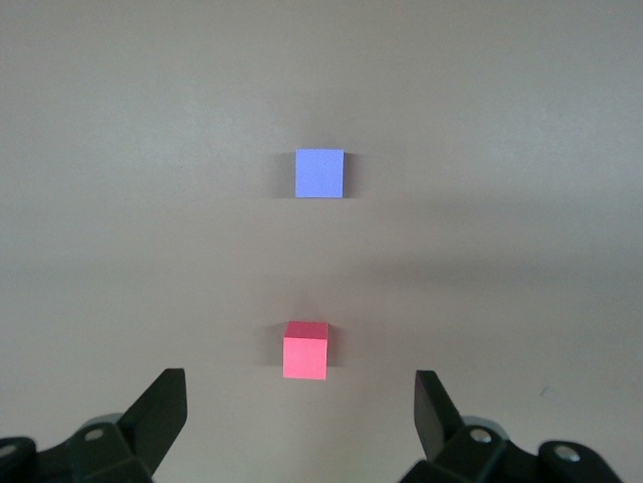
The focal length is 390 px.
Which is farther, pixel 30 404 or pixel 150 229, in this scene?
pixel 30 404

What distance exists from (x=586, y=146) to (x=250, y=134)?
0.468 m

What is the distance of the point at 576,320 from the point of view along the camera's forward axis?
0.588 metres

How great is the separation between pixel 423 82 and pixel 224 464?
0.675 m

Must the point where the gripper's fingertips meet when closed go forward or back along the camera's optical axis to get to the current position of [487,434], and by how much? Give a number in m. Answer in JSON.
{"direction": "back", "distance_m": 0.063}

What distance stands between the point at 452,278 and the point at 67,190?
579mm

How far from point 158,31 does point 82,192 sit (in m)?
0.250

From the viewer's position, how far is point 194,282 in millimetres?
588

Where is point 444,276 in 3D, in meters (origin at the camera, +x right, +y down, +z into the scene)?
(0.178, 0.045, 0.578)

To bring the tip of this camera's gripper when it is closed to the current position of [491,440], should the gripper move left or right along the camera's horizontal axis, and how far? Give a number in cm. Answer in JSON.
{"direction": "right", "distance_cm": 5.5}

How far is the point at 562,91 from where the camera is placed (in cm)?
52.4

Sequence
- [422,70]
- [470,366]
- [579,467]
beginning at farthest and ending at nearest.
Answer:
1. [470,366]
2. [422,70]
3. [579,467]

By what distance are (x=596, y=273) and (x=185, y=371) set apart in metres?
0.647

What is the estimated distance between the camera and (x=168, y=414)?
0.135 m

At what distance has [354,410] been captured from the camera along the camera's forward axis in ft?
2.050

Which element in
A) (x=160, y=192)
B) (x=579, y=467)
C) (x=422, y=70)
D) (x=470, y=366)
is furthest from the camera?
(x=470, y=366)

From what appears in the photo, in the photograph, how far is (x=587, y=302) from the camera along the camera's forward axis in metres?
0.582

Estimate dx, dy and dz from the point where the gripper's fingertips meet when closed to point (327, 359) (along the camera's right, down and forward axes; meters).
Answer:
(0.014, 0.115, 0.444)

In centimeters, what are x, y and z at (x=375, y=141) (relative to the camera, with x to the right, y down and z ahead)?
(7.0, -14.5, 54.2)

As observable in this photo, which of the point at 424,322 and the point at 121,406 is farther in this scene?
the point at 121,406

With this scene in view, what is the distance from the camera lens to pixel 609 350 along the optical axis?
0.596 m

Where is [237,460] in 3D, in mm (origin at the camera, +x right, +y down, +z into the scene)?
(-146, 360, 650)

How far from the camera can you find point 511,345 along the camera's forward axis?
0.597 metres

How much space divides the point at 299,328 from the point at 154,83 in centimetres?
40.1

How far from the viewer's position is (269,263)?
580 millimetres

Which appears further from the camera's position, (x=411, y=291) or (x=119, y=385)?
(x=119, y=385)

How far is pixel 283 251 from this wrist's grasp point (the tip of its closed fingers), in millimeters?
419
